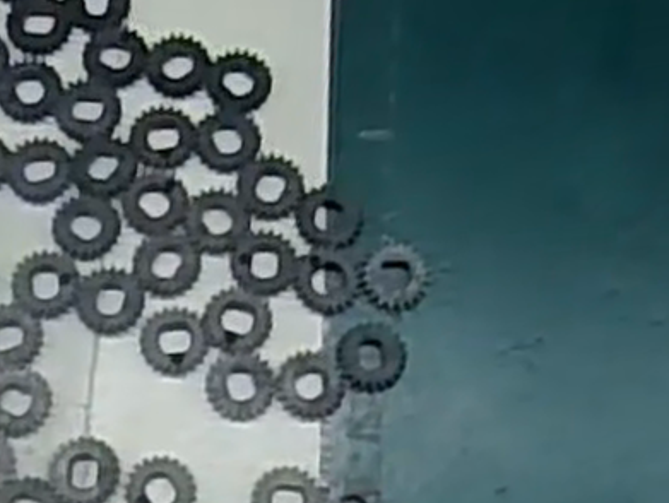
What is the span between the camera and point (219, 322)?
8.31 inches

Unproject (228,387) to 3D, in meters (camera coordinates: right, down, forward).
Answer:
(-0.016, 0.021, 0.208)

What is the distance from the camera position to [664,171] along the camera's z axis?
22.5 cm

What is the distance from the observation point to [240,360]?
0.210m

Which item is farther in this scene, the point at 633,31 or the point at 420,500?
the point at 633,31

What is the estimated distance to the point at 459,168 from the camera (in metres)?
0.223

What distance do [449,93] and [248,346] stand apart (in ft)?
0.177

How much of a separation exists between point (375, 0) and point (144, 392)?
7.6cm

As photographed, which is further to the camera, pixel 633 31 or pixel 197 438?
pixel 633 31

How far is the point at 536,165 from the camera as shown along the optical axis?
22.3 centimetres

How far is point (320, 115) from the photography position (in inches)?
8.80

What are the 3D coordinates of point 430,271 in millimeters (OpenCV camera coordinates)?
(15, 3, 218)

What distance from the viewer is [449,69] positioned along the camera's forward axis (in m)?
0.228

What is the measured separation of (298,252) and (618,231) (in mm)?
51

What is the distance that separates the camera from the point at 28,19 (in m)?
0.223

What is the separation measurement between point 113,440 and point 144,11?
7.1 cm

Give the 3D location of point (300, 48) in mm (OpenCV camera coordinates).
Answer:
(-6, -33, 226)

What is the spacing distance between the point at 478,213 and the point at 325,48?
0.121ft

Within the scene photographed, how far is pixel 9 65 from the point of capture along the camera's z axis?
0.724 feet

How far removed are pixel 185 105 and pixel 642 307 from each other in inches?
3.12
